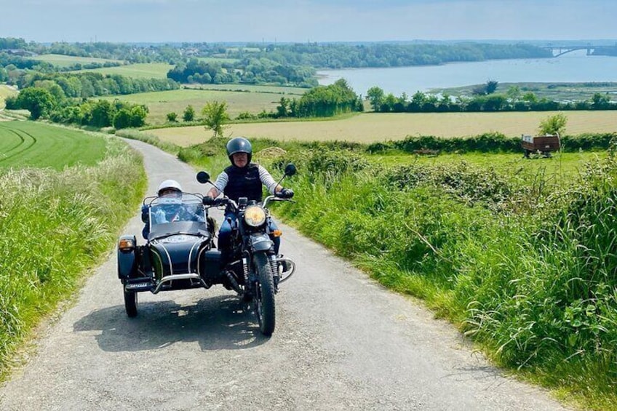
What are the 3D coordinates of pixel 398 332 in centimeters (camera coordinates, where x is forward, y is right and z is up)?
(641, 91, -129)

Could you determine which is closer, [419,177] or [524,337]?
[524,337]

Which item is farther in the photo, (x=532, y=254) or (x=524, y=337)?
(x=532, y=254)

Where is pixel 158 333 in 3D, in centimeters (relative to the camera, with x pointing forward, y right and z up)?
(668, -158, -135)

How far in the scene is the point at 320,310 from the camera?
286 inches

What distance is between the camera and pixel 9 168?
13609 mm

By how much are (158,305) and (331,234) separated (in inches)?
176

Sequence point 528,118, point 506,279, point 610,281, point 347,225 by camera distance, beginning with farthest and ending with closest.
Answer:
point 528,118 → point 347,225 → point 506,279 → point 610,281

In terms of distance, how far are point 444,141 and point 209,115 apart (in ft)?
108

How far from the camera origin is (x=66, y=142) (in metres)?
68.8

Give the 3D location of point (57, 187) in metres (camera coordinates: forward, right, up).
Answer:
(12.93, -5.13, 0.37)

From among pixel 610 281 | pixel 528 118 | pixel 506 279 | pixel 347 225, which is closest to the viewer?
pixel 610 281

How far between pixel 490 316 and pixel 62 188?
9.85 metres

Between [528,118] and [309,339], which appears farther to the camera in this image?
[528,118]

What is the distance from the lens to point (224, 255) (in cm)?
698

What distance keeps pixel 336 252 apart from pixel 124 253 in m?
4.75

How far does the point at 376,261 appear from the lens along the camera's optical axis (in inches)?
363

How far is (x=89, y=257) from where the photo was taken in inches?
418

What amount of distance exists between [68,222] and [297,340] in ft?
20.4

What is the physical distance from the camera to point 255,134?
2815 inches

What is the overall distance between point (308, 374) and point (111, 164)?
68.0 feet

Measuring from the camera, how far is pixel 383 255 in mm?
9336

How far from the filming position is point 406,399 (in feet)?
15.5
